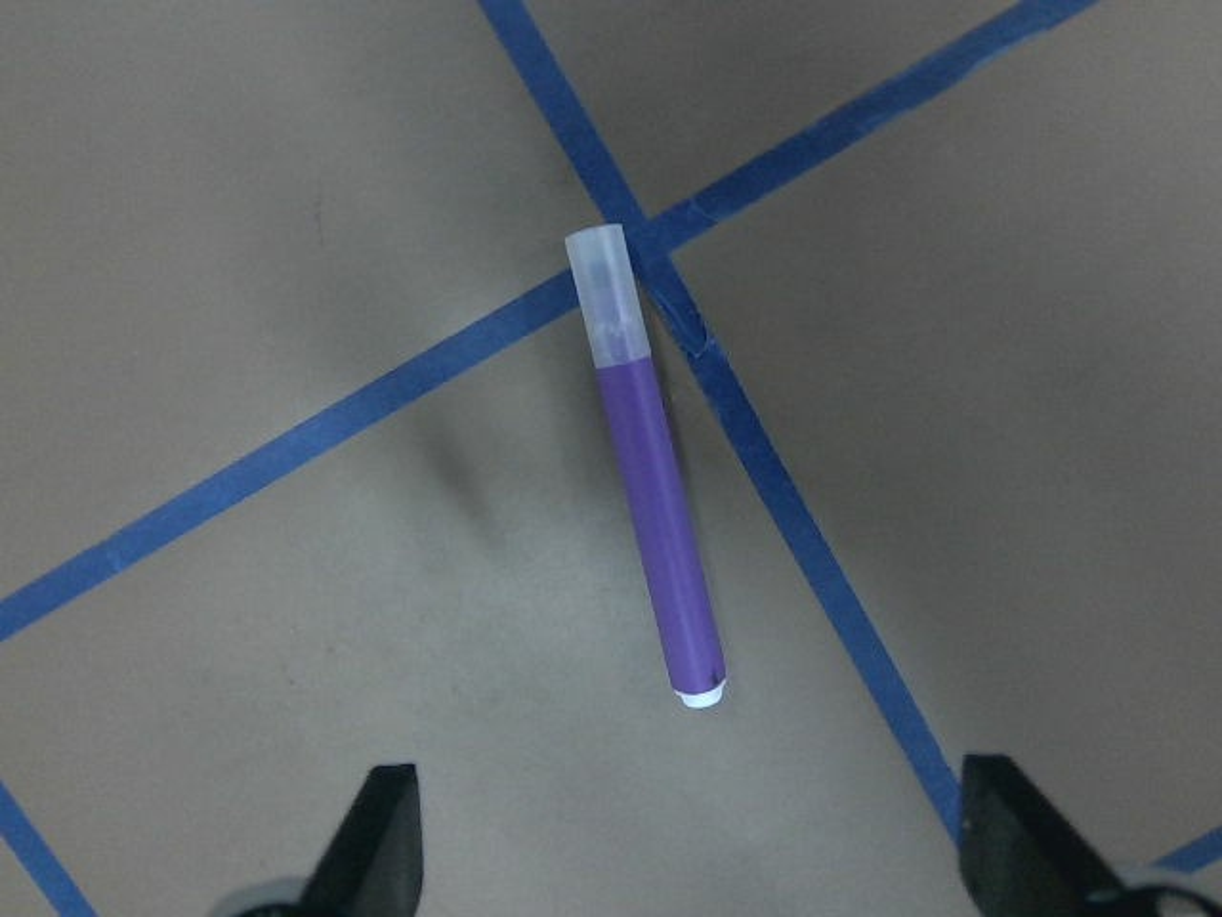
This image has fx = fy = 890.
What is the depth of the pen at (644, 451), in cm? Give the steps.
True size ≈ 13.2 cm
Endpoints: (591, 227), (704, 705)
Size in pixels = √((704 − 591)² + (705 − 227)²) = 491 px
Distance from the camera = focal length × true size ÷ size in pixels = 890 × 13.2 ÷ 491 = 23.9 cm
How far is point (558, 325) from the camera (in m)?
0.24
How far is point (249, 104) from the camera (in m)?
0.23
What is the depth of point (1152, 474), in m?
0.25
